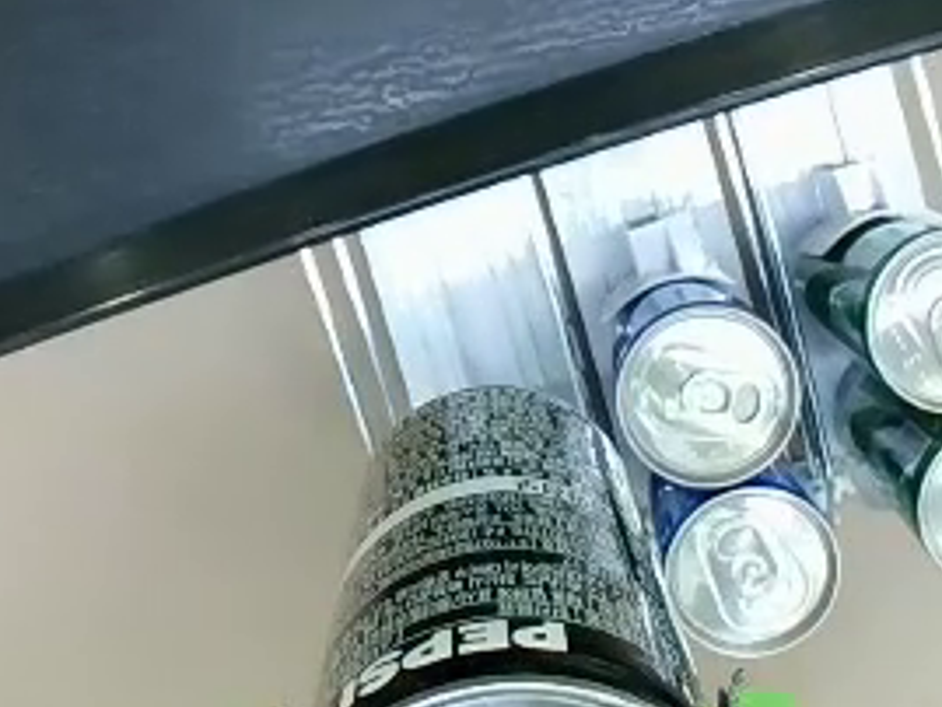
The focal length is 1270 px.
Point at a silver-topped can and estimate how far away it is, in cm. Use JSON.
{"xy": [702, 369], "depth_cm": 34.6}
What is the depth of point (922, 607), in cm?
49.6
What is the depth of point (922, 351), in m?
0.33
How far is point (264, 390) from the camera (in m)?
0.51
